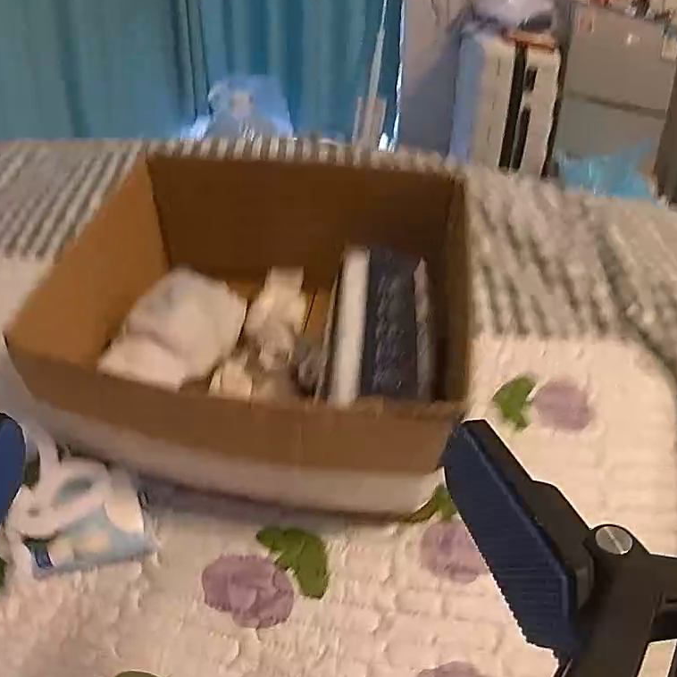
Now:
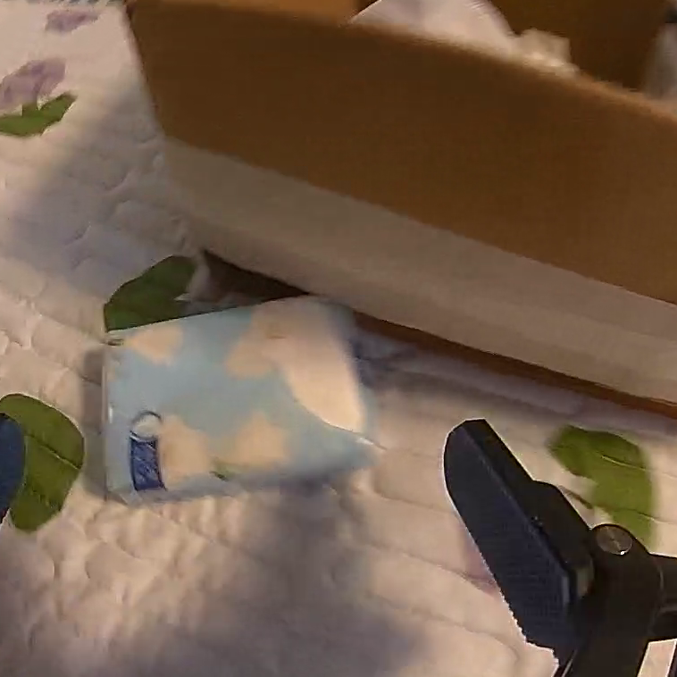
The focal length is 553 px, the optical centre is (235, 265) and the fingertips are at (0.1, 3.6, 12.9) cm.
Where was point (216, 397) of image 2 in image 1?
[73, 520]
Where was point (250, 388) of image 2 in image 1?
[89, 515]
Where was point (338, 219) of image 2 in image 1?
[122, 436]
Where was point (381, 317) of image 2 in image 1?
[156, 476]
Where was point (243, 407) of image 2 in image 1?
[86, 525]
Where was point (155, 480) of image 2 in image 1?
[47, 561]
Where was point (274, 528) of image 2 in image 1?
[111, 584]
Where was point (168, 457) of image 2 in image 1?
[53, 550]
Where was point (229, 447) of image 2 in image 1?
[81, 545]
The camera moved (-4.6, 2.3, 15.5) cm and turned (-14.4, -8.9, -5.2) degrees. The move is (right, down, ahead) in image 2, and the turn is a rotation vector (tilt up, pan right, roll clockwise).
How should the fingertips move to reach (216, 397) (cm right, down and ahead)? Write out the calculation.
Same point in image 1: (73, 520)
Lens distortion: too large to triangulate
Depth by eye ≈ 14.3 cm
Right of the camera = (x - centre x) × depth / focal length = (216 - 235) × 14.3 / 553 = -0.5 cm
Down from the camera = (y - centre y) × depth / focal length = (397 - 265) × 14.3 / 553 = 3.4 cm
From the fingertips = (right, down, depth) - fingertips = (-0.5, 3.4, 14.3) - (0.1, 3.6, 12.9) = (-0.6, -0.2, 1.4) cm
Between the fingers? maybe
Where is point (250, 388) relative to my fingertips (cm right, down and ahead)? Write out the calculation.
Same point in image 1: (89, 515)
Lens distortion: too large to triangulate
Depth by eye ≈ 14.2 cm
Right of the camera = (x - centre x) × depth / focal length = (250 - 235) × 14.2 / 553 = 0.4 cm
Down from the camera = (y - centre y) × depth / focal length = (388 - 265) × 14.2 / 553 = 3.2 cm
From the fingertips = (right, down, depth) - fingertips = (0.4, 3.2, 14.2) - (0.1, 3.6, 12.9) = (0.3, -0.4, 1.3) cm
Between the fingers? maybe
